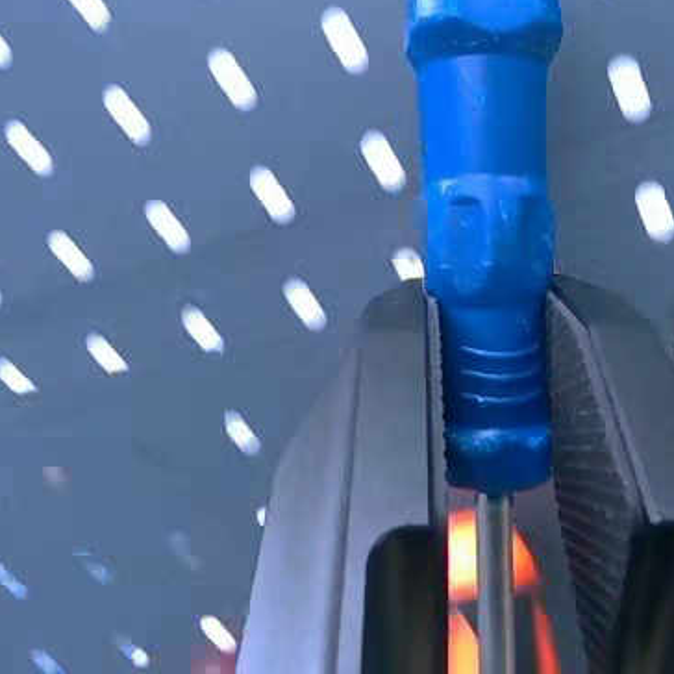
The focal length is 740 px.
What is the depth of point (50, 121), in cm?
13.5
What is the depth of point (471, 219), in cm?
8.6
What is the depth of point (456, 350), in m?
0.09
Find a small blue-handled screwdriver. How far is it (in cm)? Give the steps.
Pixel: (482, 100)
Edges: (424, 241), (552, 241)
Span in pixels = 552 - 424 = 128 px
Actual span ≈ 1.6 cm
Distance = focal length · actual span / span in pixels = 740 · 1.6 / 128 = 9.2 cm
